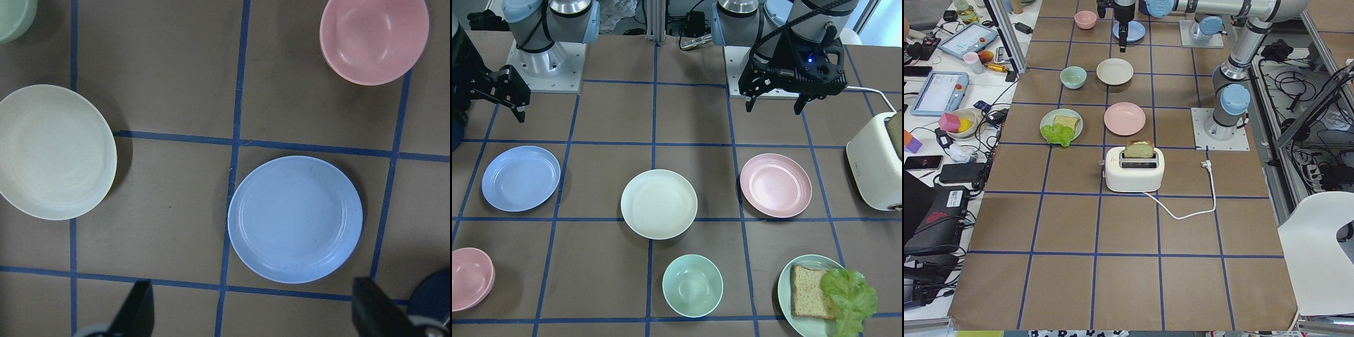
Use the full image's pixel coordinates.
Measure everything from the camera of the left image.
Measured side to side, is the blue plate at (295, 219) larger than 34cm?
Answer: No
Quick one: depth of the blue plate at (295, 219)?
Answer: 51.1cm
